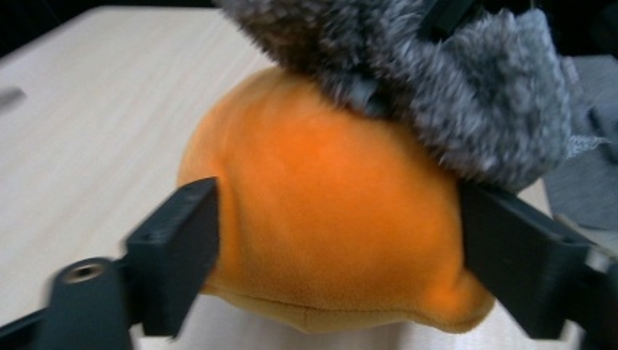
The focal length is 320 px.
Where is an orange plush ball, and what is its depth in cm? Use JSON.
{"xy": [341, 255], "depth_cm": 8.0}
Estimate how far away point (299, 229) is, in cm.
8.0
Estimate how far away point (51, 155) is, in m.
0.274
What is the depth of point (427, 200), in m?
0.080
